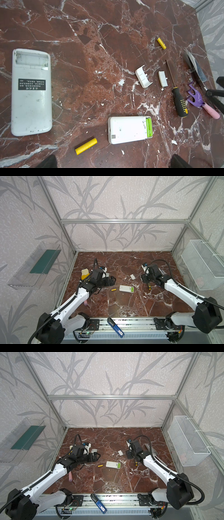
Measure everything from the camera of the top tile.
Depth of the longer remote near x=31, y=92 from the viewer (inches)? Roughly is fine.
7 inches
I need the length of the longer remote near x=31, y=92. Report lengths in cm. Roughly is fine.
13 centimetres
